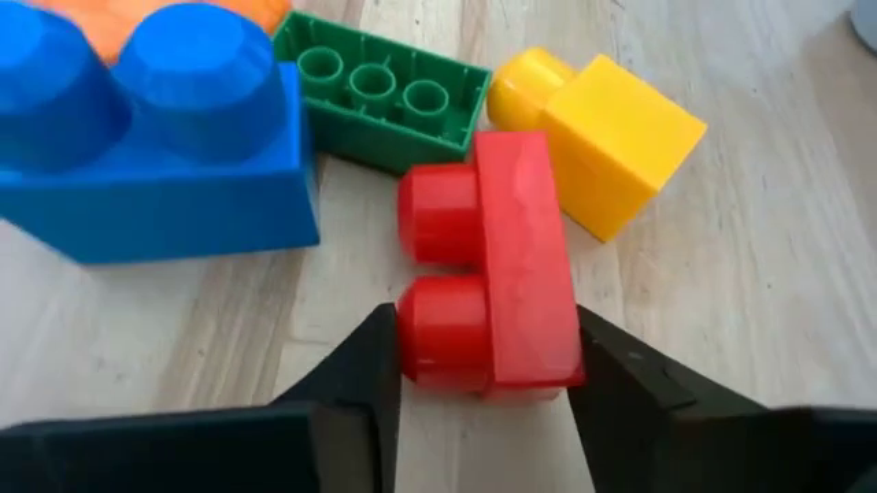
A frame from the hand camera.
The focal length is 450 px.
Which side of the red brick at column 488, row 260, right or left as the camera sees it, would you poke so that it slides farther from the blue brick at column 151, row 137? left
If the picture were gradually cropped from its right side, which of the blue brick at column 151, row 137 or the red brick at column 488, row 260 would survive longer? the blue brick
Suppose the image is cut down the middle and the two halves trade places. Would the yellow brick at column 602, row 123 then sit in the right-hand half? no
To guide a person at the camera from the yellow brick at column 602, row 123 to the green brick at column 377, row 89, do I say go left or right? left
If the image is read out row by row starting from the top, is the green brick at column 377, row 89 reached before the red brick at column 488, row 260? yes
